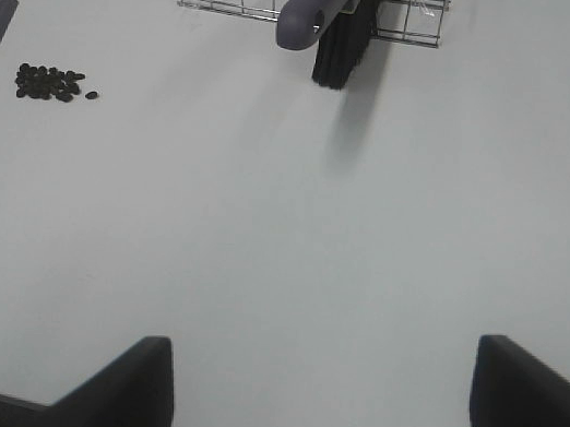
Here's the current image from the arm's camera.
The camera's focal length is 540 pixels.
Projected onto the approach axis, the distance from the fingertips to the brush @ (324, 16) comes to 32 centimetres.
